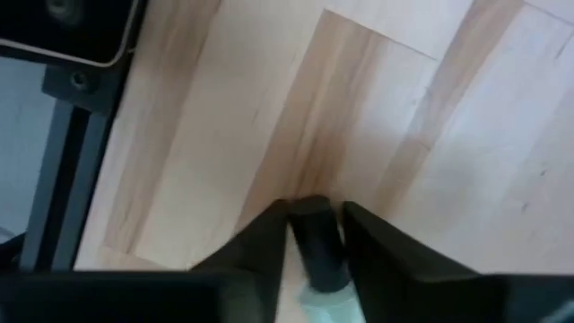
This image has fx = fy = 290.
(1) how far behind point column 57, row 309, depth-wise, is the bottle at column 316, row 244? A rough figure will do.
Solution: ~5 cm
(2) How far is point column 329, row 170 from where the picture was taken? A rough figure will do.
Solution: ~8 cm
(3) Could you estimate how far point column 237, row 88 is from the camera? A rough figure will do.
Solution: ~8 cm
(4) In three-dimensional space, how far apart are point column 204, row 93 and the bottle at column 316, row 244? A rough figure will do.
Solution: ~5 cm
(5) So how far is point column 329, row 170 from point column 491, row 83? A rough figure will do.
Solution: ~5 cm
(6) What is the depth value of point column 204, row 93? A rough figure will do.
Solution: ~8 cm
